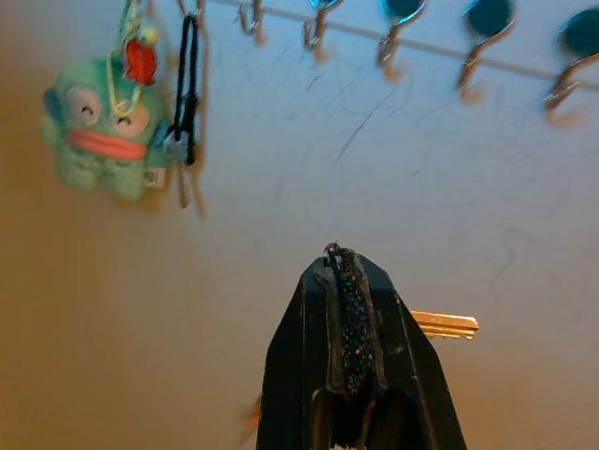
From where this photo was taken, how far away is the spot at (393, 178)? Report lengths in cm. Roughly 21.4 centimeters from the viewpoint.
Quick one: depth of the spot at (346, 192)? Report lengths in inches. I'd say 9.0 inches.
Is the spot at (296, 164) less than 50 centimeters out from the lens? Yes
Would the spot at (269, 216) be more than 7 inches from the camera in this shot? Yes
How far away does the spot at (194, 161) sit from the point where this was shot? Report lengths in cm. 26.2 centimeters or so.
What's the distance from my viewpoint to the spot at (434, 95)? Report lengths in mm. Maybe 193 millimeters.
